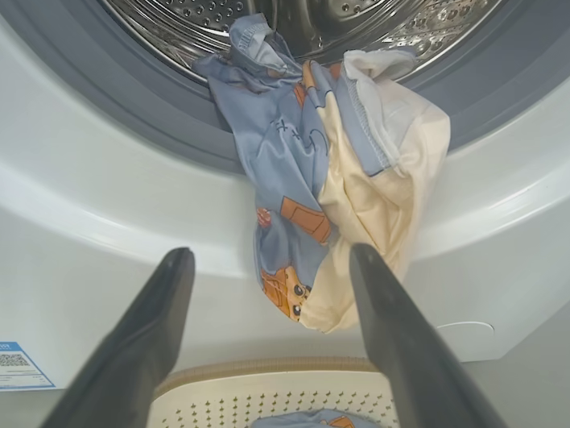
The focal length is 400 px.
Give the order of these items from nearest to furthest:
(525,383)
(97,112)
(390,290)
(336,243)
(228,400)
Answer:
(390,290)
(97,112)
(336,243)
(228,400)
(525,383)

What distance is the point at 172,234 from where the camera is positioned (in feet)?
0.87

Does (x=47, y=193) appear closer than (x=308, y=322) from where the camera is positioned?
Yes

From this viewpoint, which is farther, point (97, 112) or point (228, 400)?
point (228, 400)

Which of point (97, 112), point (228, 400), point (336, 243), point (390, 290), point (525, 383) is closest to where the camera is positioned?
point (390, 290)

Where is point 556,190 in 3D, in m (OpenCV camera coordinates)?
(0.184, -0.016, 0.263)

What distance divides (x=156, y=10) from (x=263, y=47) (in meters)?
0.28

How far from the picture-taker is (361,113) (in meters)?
0.22

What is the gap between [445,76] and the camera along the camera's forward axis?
0.839ft

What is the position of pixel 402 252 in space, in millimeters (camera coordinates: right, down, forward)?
(72, 24, 243)

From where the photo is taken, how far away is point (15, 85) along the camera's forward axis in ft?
0.58

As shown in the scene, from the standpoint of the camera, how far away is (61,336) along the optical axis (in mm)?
316

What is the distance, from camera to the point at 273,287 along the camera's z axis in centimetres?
26.9

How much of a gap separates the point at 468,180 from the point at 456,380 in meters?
0.23

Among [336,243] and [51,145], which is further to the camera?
[336,243]

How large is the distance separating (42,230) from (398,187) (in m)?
0.20

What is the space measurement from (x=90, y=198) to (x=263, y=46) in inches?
6.13

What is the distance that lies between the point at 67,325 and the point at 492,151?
0.33 meters

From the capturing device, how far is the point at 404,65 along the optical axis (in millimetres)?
267

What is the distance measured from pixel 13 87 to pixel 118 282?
0.14 m

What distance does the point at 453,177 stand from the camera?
265 millimetres

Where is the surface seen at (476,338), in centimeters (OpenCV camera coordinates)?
(20.6, 13.4, 43.0)

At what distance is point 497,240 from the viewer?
0.29 meters
